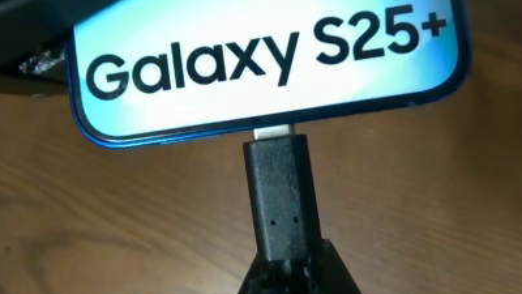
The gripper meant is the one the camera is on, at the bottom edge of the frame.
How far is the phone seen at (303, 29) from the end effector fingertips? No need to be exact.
The gap is 6 centimetres.
